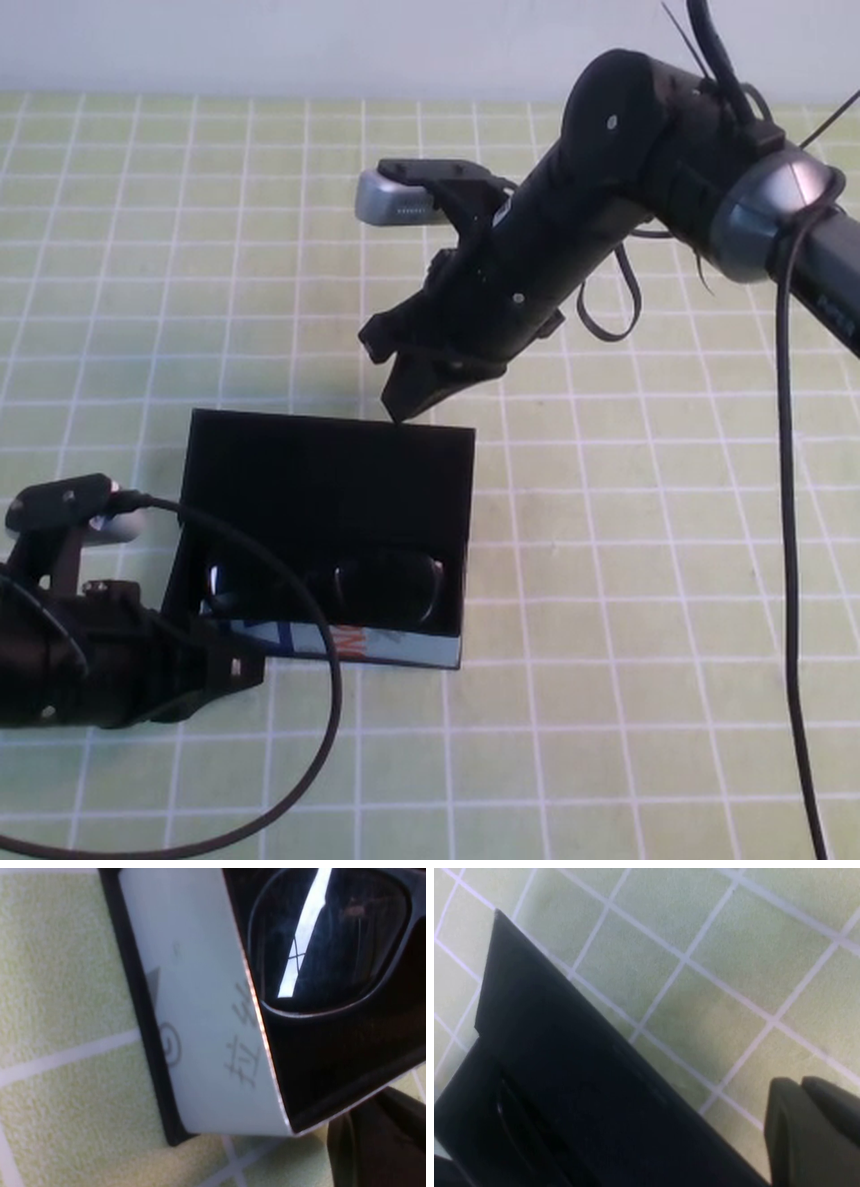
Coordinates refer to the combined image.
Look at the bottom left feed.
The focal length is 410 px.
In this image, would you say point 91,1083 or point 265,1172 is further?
point 265,1172

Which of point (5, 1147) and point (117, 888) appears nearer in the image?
point (5, 1147)

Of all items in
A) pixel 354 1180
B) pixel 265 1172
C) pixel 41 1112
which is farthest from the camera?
pixel 265 1172

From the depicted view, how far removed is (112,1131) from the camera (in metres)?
0.095

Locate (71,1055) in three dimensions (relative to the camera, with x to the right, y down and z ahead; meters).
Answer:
(-0.032, 0.006, 0.093)

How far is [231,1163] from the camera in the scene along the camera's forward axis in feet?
0.362

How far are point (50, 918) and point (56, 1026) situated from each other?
2.6 cm

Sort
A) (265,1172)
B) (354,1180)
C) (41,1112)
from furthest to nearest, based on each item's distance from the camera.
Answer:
1. (265,1172)
2. (41,1112)
3. (354,1180)

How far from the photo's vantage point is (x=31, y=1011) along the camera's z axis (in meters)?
0.090

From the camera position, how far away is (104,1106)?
95 millimetres

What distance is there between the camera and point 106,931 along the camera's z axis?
103mm

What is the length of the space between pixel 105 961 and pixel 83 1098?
3.4 cm

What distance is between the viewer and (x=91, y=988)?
0.099 m

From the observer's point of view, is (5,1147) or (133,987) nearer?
(5,1147)

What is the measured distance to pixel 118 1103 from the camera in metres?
0.097

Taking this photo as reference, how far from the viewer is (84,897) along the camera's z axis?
10.2cm

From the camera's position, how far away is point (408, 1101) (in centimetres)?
9.9

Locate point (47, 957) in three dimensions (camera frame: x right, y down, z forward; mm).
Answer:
(-38, -16, 95)

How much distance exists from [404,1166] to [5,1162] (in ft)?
0.244

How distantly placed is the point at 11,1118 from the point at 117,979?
0.040 m

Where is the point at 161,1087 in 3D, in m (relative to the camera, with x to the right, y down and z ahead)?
(-0.013, 0.015, 0.102)
